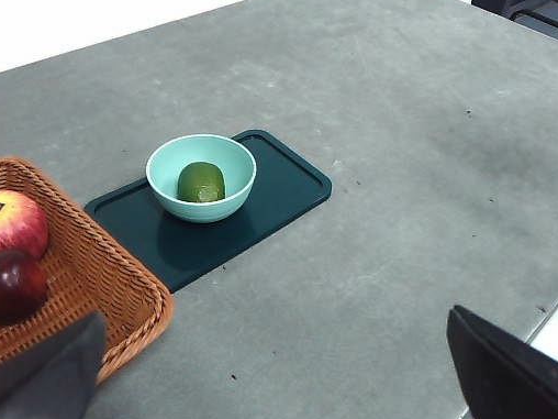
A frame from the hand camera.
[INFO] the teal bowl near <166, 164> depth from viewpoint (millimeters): 568
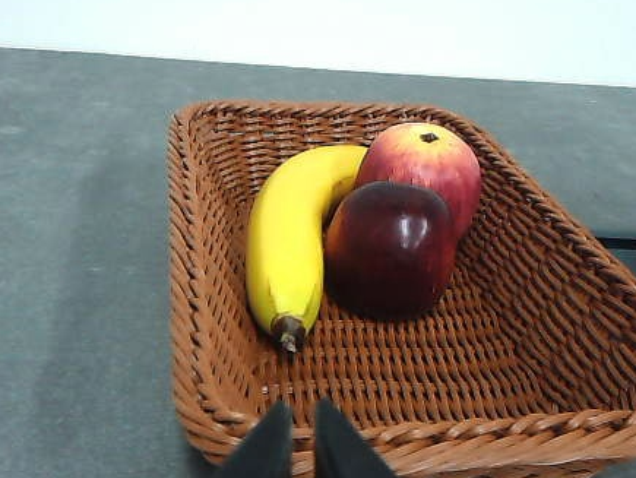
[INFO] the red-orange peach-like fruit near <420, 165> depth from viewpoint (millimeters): 345
